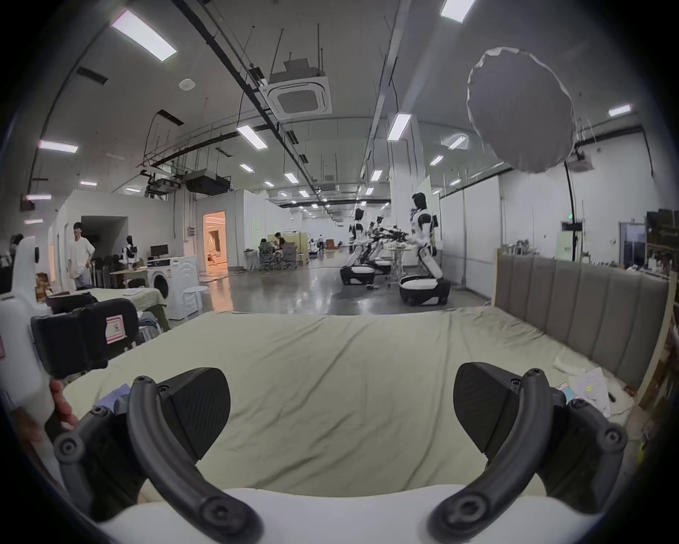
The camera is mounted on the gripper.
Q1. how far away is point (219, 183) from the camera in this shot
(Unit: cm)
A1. 611 centimeters

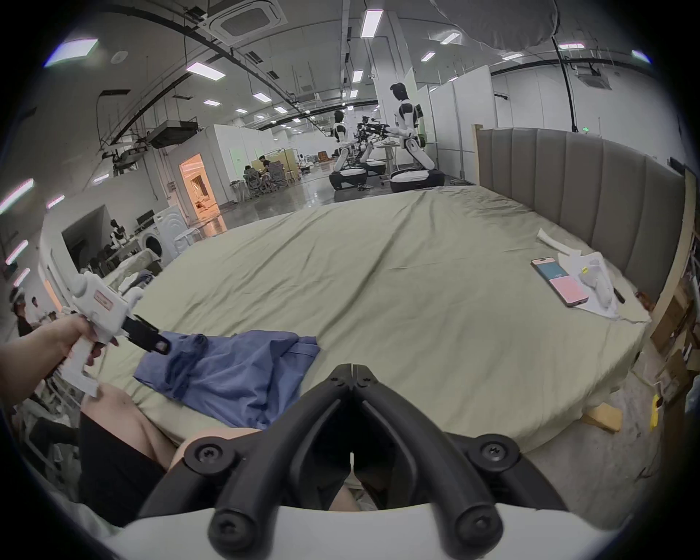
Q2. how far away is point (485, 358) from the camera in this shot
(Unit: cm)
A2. 24 centimeters

